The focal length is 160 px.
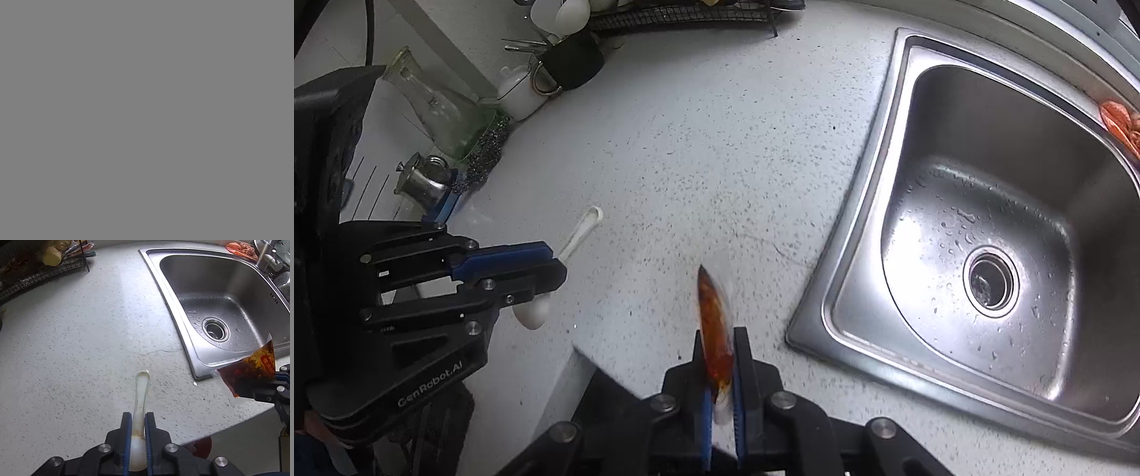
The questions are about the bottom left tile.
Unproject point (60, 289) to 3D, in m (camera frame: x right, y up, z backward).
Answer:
(-0.192, 0.163, -0.309)

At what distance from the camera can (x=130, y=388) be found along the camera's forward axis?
0.215 meters

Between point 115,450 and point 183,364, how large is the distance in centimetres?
17.9

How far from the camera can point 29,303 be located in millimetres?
296

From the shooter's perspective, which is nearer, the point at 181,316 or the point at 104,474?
the point at 104,474

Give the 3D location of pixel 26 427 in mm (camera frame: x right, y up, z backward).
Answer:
(-184, -103, -181)

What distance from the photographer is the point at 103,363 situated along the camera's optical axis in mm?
231

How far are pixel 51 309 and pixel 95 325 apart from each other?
0.122m

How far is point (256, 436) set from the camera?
0.834m

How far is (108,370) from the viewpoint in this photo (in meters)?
0.226

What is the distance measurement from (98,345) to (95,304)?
0.308ft

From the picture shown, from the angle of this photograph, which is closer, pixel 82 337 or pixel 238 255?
pixel 82 337

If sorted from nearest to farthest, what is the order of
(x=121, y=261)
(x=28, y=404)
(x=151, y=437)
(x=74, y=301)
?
(x=151, y=437), (x=28, y=404), (x=74, y=301), (x=121, y=261)

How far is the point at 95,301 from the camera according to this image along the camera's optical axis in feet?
0.941

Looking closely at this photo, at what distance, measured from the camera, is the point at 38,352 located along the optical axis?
23.7cm

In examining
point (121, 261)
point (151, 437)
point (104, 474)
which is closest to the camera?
point (104, 474)

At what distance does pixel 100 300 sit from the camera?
288 mm

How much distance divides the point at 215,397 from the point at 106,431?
16.1cm

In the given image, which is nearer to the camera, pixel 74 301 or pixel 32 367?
pixel 32 367

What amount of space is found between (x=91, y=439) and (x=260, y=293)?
0.631 meters

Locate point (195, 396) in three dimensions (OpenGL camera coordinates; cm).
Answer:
(7.1, -5.2, -21.2)

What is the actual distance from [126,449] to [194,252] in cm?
51.8

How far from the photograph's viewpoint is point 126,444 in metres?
0.080
